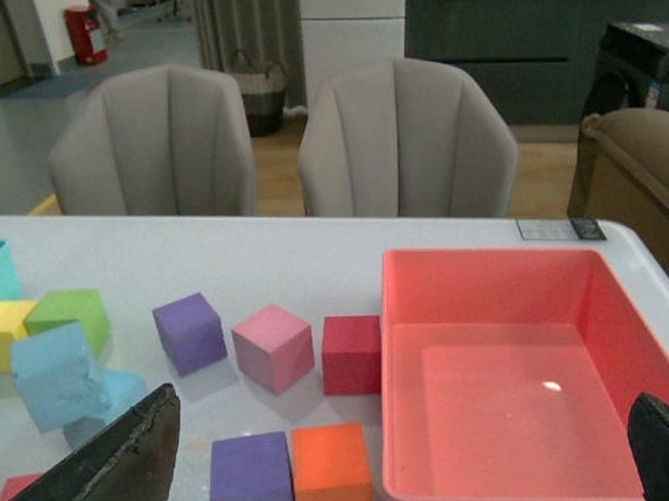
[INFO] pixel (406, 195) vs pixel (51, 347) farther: pixel (406, 195)
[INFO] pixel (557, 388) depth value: 22 inches
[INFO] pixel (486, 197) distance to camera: 43 inches
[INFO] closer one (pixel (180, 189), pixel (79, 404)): pixel (79, 404)
